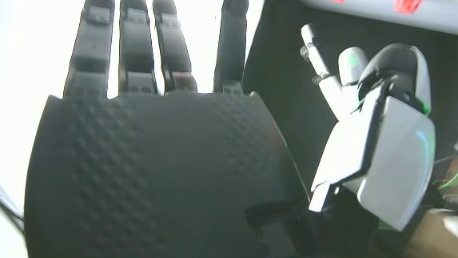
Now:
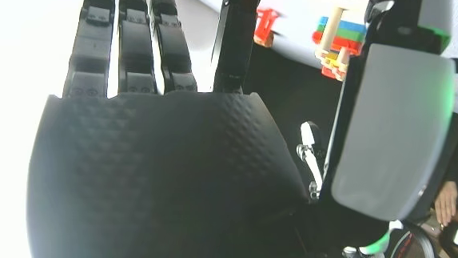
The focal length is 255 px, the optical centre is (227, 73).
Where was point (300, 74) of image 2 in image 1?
[319, 17]
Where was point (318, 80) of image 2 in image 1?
[335, 20]
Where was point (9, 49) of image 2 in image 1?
out of view
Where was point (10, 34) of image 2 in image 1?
out of view
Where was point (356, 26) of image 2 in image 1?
out of view
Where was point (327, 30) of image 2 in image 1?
out of view
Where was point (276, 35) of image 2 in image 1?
out of view
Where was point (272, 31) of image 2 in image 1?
out of view
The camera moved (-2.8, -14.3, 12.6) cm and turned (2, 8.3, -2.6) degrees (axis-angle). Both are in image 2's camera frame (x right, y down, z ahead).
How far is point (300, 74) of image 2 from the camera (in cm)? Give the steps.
In image 1: (319, 17)
Lens distortion: small
Without the rotation = (319, 17) rotated by (-2, -8.3, 2.6) degrees = (281, 32)
Shift in y = 32 − 74 = -42 px
Pixels from centre = 32 − 73 = -41 px
Depth = (focal length × move down − pixels from centre × move ahead) / shift = (255 × (-14.3) − (-41) × 12.6) / (-42) = (-3646.5 − (-516.6)) / (-42) = -3129.9 / (-42) = 74.5 cm
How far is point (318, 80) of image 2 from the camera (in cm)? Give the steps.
In image 1: (335, 20)
Lens distortion: small
Without the rotation = (335, 20) rotated by (-2, -8.3, 2.6) degrees = (295, 35)
Shift in y = 35 − 80 = -45 px
Pixels from centre = 35 − 73 = -38 px
Depth = (focal length × move down − pixels from centre × move ahead) / shift = (255 × (-14.3) − (-38) × 12.6) / (-45) = (-3646.5 − (-478.8)) / (-45) = -3167.7 / (-45) = 70.4 cm
